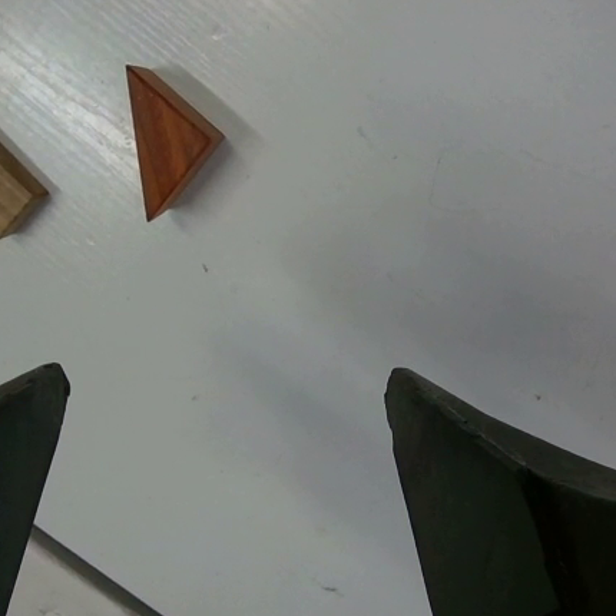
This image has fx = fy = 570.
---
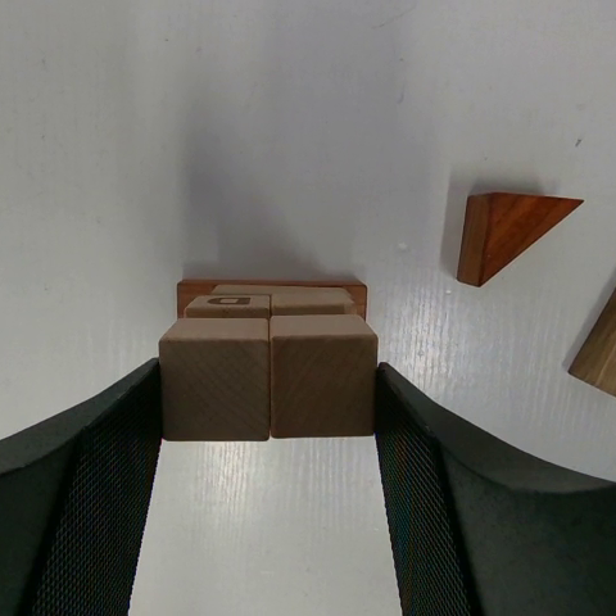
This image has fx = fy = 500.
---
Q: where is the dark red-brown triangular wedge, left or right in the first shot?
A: left
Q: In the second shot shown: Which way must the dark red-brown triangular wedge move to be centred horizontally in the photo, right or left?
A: left
